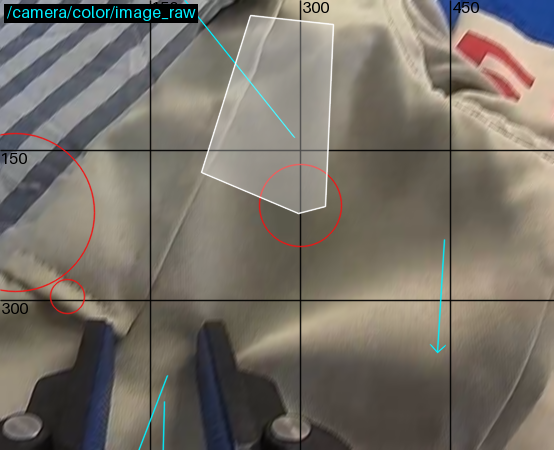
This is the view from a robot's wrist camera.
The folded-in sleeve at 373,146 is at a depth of five inches.
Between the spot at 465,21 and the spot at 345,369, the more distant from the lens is the spot at 465,21.
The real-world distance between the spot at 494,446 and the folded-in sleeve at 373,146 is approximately three inches.
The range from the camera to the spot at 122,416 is four inches.
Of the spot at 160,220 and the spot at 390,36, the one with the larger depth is the spot at 390,36.
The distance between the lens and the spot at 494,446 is four inches.
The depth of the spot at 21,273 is five inches.
